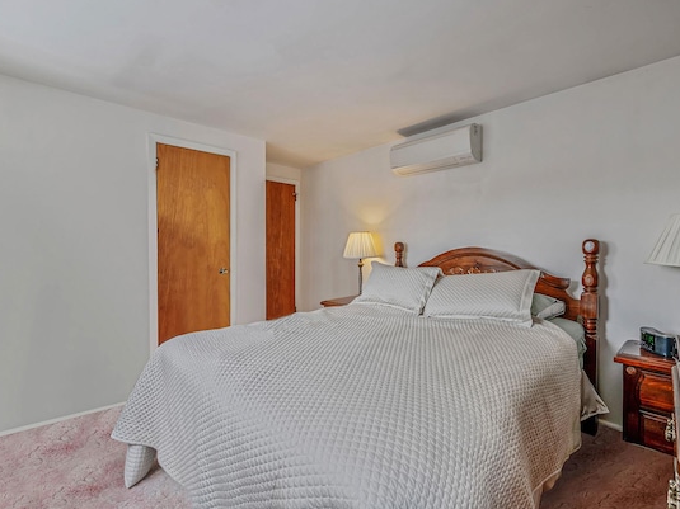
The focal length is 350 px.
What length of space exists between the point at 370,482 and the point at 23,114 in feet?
9.81

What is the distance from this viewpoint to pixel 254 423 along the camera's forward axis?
42.2 inches

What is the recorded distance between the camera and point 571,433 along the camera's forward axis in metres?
1.55

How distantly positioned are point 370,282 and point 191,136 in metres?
2.01

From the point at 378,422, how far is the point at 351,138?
2962 millimetres

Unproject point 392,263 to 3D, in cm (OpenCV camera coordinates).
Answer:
(53, 9, 357)

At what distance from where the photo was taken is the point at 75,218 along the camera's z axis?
2540 millimetres

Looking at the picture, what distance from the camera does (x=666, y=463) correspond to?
1.79 metres

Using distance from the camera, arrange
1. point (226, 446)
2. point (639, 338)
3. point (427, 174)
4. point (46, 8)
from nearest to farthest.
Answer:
point (226, 446) → point (46, 8) → point (639, 338) → point (427, 174)

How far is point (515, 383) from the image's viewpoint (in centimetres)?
128

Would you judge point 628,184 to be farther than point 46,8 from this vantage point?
Yes

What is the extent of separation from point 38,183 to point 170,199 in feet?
2.78

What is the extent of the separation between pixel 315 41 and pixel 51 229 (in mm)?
2143

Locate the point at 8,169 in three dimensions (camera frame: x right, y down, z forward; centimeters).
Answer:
(-210, -54, 230)

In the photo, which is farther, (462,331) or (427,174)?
(427,174)

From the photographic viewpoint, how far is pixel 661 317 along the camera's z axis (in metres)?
2.03

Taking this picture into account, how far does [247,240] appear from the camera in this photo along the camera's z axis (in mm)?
3516

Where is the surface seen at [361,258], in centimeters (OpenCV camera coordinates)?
(22, 4, 359)

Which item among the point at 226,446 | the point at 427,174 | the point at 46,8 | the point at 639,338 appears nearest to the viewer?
the point at 226,446

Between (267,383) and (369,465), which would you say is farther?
(267,383)

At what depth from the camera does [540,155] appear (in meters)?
2.51

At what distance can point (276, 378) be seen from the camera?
50.4 inches

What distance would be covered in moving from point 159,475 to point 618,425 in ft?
8.84
